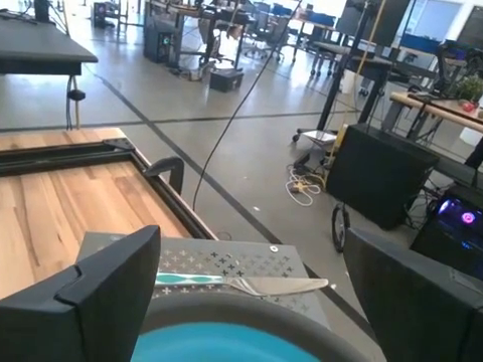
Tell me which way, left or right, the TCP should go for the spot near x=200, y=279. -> Left.
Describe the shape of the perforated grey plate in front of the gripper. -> The plate is flat and roughly rectangular.
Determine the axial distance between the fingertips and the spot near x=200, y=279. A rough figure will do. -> 0.16 meters.
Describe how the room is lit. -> Brightly, with daylight from windows
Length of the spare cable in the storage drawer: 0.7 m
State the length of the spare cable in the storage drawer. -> 0.7 m
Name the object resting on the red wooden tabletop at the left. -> The wooden tabletop at the left is light brown rather than red, and a black frame rests on it.
